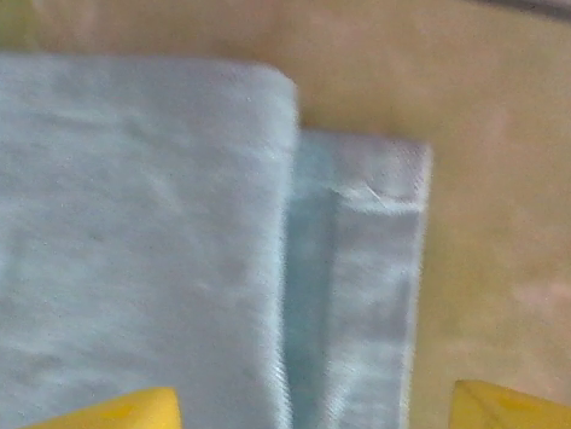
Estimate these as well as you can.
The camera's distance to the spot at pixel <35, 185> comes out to 7.5 in.
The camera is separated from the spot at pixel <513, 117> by 5.4 in.
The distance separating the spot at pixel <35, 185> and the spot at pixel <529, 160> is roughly 7.1 in.
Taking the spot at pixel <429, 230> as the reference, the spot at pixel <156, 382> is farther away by 1.4 in.
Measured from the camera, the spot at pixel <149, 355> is 7.2 in away.
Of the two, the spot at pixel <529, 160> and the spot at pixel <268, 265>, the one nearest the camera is the spot at pixel <529, 160>.
